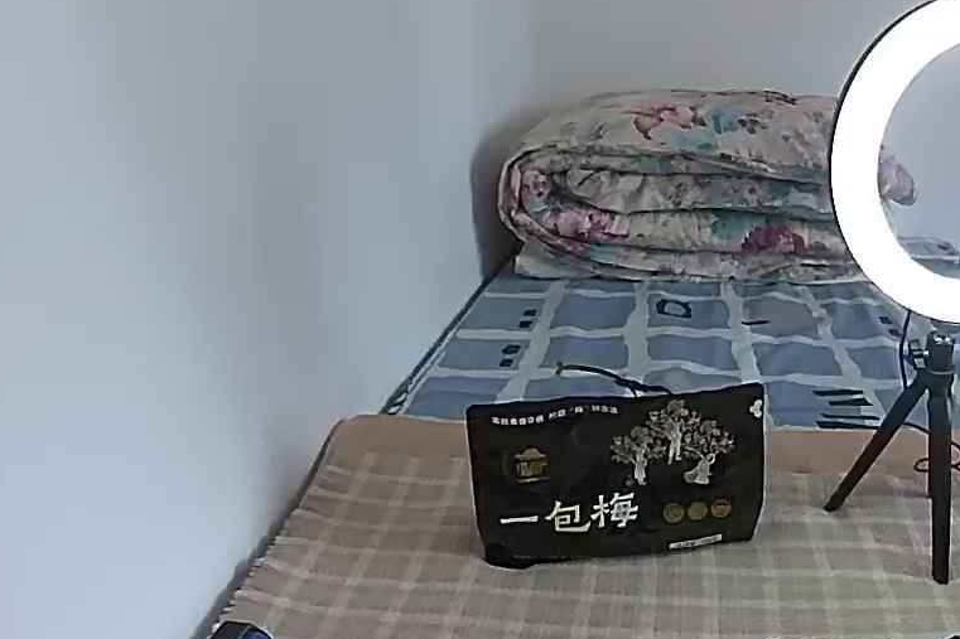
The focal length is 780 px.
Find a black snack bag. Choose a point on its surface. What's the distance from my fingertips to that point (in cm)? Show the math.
Where the fingertips would meet: at (590, 616), depth ≈ 13.1 cm
Black snack bag: at (614, 474), depth ≈ 62.4 cm
Ahead = object depth - fingertip depth = 62.4 - 13.1 = 49.3 cm
Right of the fingertips ≈ 1.8 cm
Down from the fingertips ≈ 1.4 cm
Total distance = sqrt(ahead^2 + right^2 + down^2) = sqrt(49.3^2 + 1.8^2 + 1.4^2) = 49.4 cm
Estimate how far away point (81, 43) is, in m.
0.377
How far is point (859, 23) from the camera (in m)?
1.571
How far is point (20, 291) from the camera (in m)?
0.365
